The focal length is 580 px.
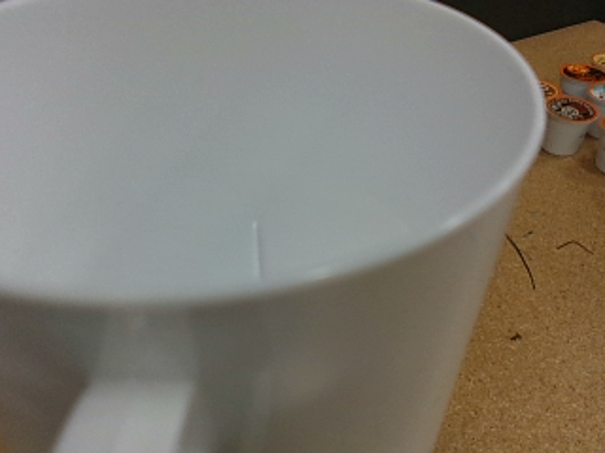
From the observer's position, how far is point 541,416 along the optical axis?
33.7 cm

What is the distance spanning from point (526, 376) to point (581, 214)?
18.9cm

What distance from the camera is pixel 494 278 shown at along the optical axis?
42.7cm

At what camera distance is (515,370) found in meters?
0.362

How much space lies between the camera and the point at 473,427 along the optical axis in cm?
33.2

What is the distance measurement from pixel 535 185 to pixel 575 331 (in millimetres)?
173

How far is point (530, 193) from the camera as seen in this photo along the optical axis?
1.680 ft

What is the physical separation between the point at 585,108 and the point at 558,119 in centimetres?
3.6

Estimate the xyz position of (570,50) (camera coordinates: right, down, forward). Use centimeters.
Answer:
(33.9, -23.2, 76.7)

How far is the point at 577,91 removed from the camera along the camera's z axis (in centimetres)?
60.8

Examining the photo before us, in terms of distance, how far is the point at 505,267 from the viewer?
437mm

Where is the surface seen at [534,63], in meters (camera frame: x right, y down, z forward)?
(0.279, -0.204, 0.732)

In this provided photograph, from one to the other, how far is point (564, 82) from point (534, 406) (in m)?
0.401

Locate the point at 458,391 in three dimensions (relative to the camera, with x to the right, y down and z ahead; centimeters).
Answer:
(8.8, 10.0, 35.1)

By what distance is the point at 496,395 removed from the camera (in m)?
0.348

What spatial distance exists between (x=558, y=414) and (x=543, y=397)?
0.50 inches

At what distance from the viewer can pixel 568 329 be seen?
38.8 centimetres
